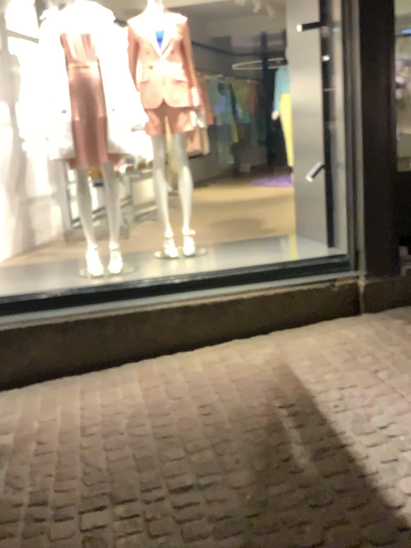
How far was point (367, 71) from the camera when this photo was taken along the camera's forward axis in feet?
12.7

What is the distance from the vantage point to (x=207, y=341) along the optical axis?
12.9 feet

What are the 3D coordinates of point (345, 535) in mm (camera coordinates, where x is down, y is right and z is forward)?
(810, 434, 2124)

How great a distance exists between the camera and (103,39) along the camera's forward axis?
400 cm

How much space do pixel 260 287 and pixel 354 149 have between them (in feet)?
3.25

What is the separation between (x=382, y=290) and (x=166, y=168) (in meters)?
1.61

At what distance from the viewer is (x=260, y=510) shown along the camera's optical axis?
2.32m

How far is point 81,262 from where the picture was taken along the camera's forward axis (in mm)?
4122

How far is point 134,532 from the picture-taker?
2299mm

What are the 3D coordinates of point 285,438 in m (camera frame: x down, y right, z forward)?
(0.67, 0.33, 2.77)

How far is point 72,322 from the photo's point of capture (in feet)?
12.3

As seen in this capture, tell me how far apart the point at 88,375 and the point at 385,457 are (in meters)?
1.80

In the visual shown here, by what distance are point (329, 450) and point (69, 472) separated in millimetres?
1038

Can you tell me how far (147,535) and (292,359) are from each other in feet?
4.86

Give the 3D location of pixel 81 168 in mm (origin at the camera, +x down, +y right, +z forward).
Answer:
(-631, -740, 4011)

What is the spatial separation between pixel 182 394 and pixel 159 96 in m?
2.04

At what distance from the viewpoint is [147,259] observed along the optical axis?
434cm

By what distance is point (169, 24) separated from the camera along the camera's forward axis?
4391 millimetres
